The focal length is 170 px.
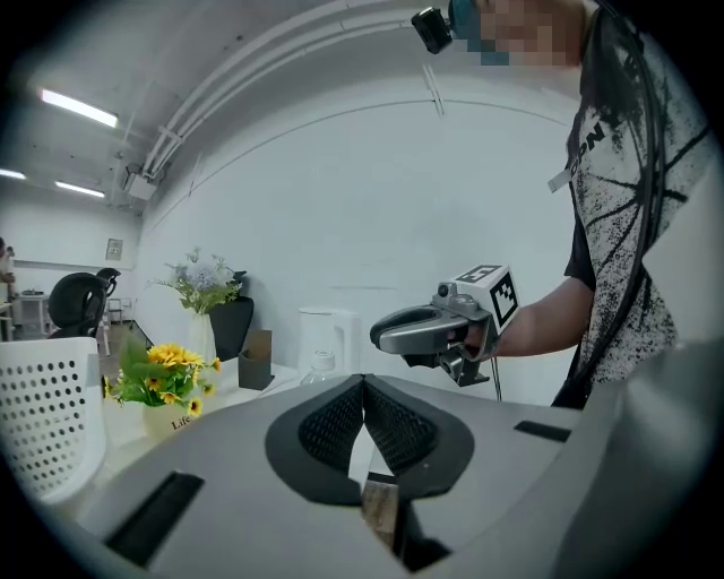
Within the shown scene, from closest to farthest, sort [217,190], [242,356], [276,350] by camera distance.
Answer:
[242,356]
[276,350]
[217,190]

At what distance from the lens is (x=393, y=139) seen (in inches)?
27.62

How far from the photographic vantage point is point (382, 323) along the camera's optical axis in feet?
0.667

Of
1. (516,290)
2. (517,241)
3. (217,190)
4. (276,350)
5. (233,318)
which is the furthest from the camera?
(217,190)

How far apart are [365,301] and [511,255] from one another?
666 mm

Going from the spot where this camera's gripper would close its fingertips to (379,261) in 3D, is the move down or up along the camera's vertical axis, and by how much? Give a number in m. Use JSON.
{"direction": "up", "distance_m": 0.185}

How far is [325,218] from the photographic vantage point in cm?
80.1

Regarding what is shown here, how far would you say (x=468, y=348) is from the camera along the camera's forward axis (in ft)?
0.626

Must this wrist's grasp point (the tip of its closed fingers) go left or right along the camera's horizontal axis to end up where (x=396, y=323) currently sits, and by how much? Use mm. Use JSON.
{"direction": "right", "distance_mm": 36}

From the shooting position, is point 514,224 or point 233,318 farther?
point 233,318

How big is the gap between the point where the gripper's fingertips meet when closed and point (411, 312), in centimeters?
13.2

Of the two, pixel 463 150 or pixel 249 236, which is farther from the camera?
pixel 249 236

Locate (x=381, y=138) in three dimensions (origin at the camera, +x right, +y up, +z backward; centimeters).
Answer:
(10.6, 81.2, -71.8)

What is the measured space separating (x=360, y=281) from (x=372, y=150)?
0.683m

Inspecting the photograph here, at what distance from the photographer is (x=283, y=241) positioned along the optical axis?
0.871 meters

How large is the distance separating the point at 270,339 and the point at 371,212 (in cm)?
66.1

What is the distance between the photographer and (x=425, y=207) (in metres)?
0.672

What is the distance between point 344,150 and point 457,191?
62.9cm

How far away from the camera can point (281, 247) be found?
87.5cm

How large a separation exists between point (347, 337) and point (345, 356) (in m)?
0.041

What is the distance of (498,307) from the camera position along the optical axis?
0.167 metres

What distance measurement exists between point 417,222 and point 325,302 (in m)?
0.554

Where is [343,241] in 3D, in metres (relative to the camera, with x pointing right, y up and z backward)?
(-0.085, 0.237, -0.774)

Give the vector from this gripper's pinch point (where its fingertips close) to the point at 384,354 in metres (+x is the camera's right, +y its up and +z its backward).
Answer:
(0.089, -0.218, -0.604)

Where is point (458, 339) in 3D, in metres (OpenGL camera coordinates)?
(0.118, -0.058, -0.188)

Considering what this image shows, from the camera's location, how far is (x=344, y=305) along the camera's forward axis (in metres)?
0.771

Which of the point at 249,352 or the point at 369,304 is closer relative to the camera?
the point at 249,352
